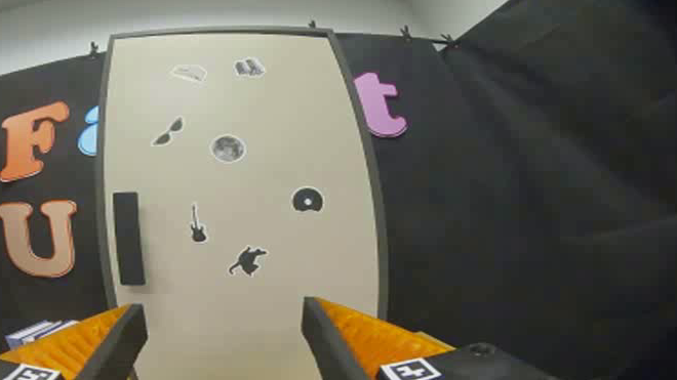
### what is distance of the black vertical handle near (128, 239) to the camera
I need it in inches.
14.1 in

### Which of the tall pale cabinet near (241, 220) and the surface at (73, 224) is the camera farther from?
the surface at (73, 224)

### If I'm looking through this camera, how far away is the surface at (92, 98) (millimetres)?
824 mm

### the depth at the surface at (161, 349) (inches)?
14.9 in

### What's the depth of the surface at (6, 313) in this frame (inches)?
21.4 in

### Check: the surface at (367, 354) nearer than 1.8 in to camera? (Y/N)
N

